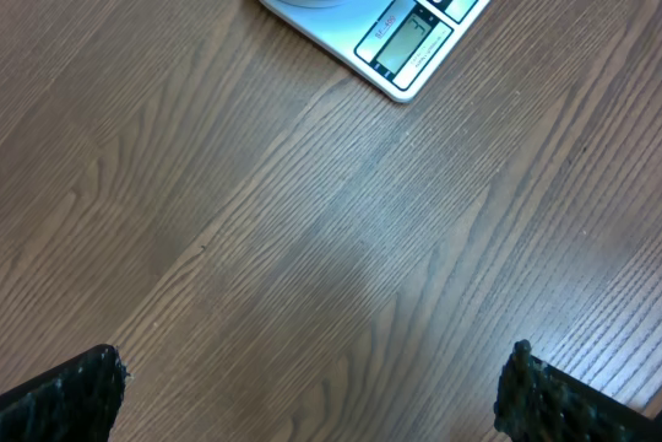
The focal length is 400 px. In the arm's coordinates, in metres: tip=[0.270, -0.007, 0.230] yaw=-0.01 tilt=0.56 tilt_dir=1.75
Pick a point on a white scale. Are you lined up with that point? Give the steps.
White scale: pixel (392, 37)
Going straight down, the gripper lands at: (346, 288)
Error right in the image ≈ 0.039 m
Error up in the image ≈ 0.208 m
Image right, in the arm's axes = (cos(yaw), sin(yaw)) = (cos(-0.01), sin(-0.01)) = (1.000, -0.010)
Image up, in the arm's axes = (-sin(yaw), cos(yaw)) = (0.010, 1.000)
Move = error right × image right + error up × image up = 0.039 × (1.000, -0.010) + 0.208 × (0.010, 1.000) = (0.041, 0.208) m
Goal = tip + move = (0.270, -0.007) + (0.041, 0.208) = (0.311, 0.201) m
Distance to move = √(0.041² + 0.208²) = 0.212 m
Lined up (within 0.02 m)? 0.212 ≥ 0.02, so no
